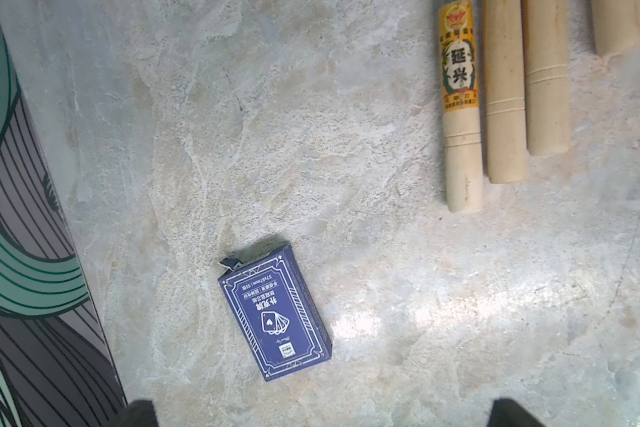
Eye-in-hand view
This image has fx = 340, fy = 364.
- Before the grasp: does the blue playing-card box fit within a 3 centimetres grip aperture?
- no
